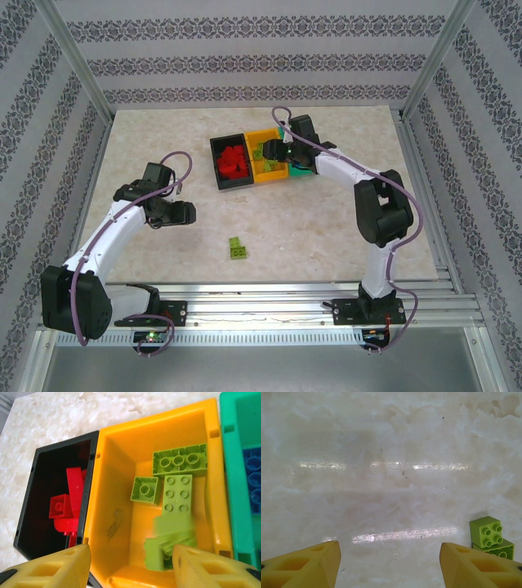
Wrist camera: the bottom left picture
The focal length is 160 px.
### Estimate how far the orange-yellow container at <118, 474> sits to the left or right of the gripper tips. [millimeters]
14 to the left

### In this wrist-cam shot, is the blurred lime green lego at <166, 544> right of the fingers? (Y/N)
Y

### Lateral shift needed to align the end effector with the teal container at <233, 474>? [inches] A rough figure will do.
3 to the right

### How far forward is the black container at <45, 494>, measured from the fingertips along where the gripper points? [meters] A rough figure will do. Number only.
0.14

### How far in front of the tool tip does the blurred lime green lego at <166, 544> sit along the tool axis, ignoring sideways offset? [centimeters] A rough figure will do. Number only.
5

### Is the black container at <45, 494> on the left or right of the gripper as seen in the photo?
left

